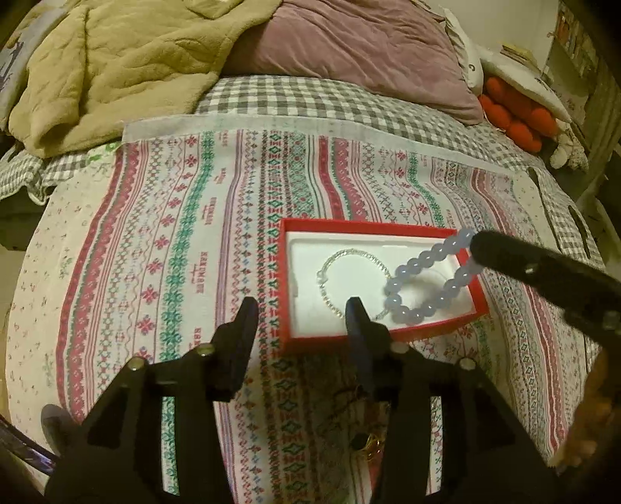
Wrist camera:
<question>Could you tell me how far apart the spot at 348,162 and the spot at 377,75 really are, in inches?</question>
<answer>13.7</answer>
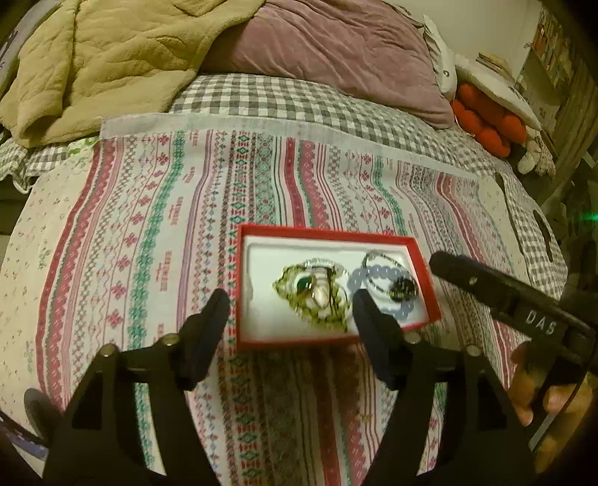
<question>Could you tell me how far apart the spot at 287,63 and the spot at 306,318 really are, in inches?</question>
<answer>21.0</answer>
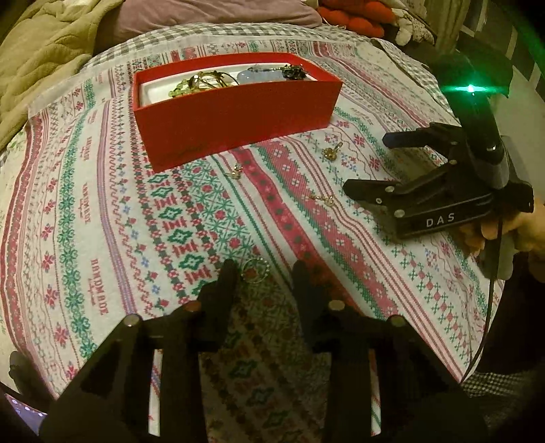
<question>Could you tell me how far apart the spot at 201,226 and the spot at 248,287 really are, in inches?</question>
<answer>1.9</answer>
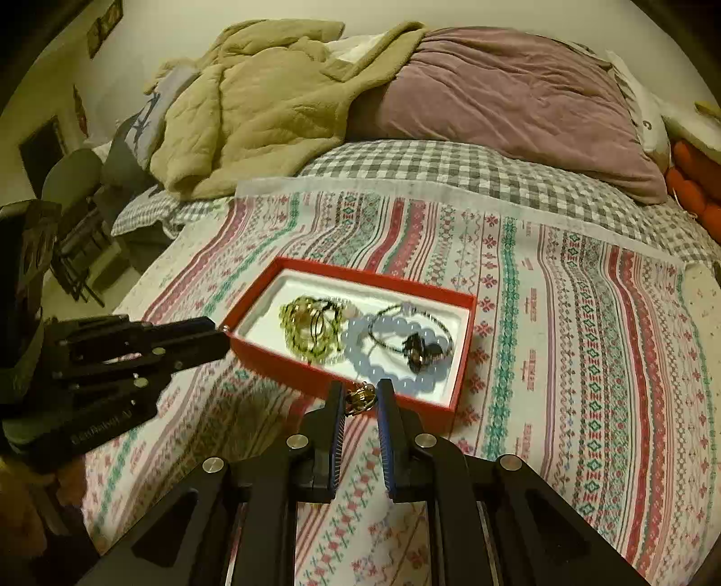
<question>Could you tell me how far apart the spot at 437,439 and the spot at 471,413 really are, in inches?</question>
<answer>5.1</answer>
